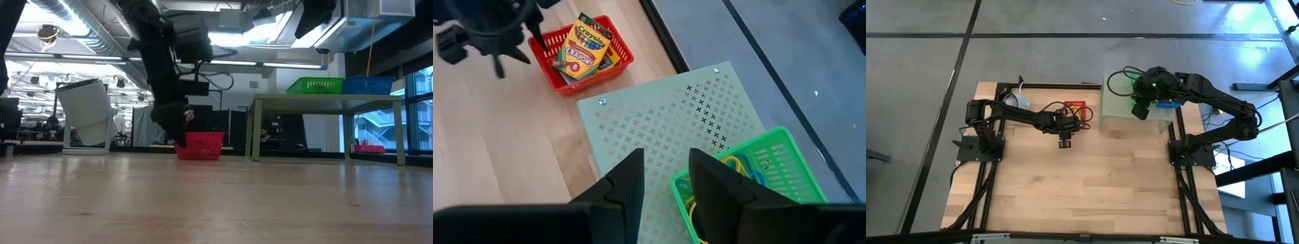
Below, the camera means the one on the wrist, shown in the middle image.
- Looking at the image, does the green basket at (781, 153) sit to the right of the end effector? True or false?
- True.
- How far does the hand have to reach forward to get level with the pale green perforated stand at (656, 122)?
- 153 millimetres.
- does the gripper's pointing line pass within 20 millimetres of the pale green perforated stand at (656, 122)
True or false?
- False.
